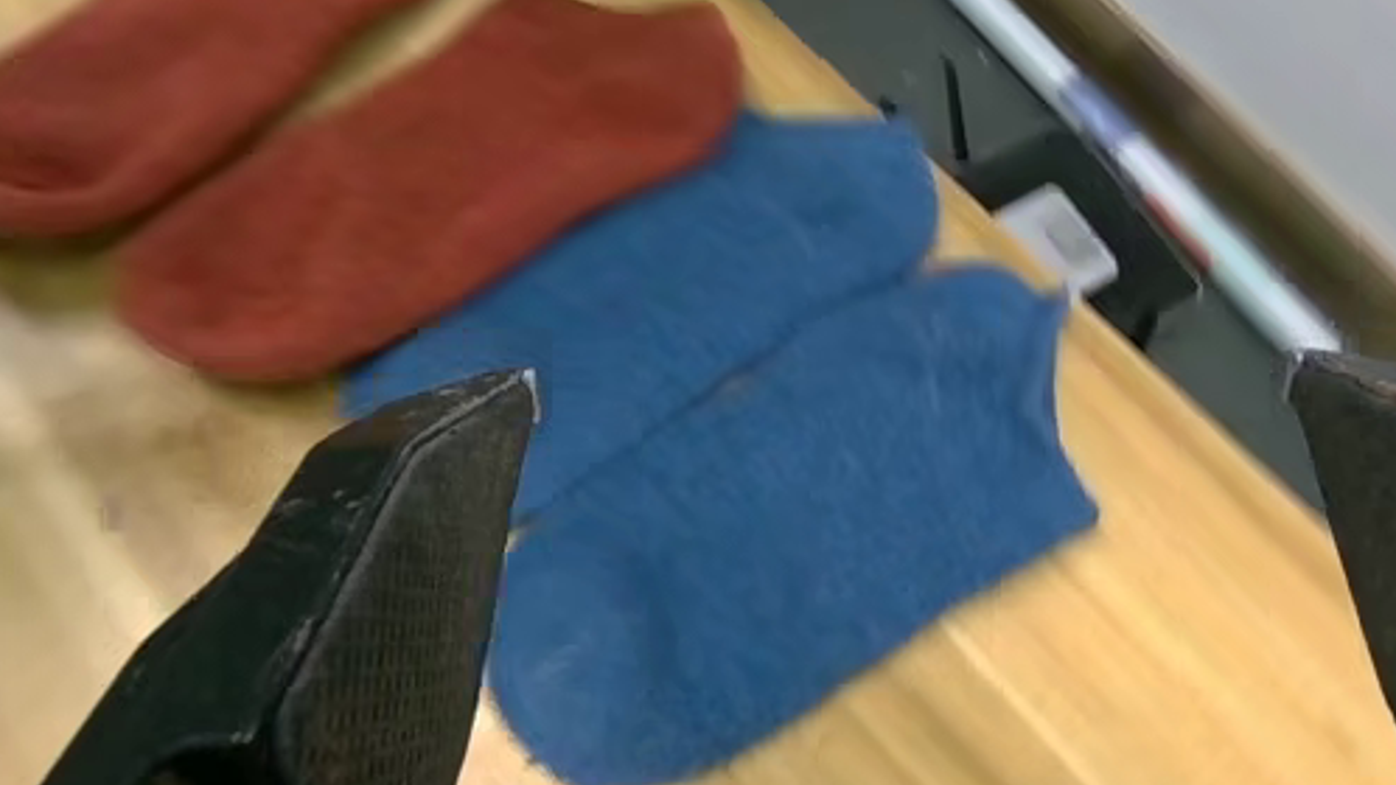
How wide do my fingers need to spread to hold the socks seen at [769, 508]?
=> 77 millimeters
How long is the socks seen at [769, 508], measured along its longest visible side?
=> 163 millimeters
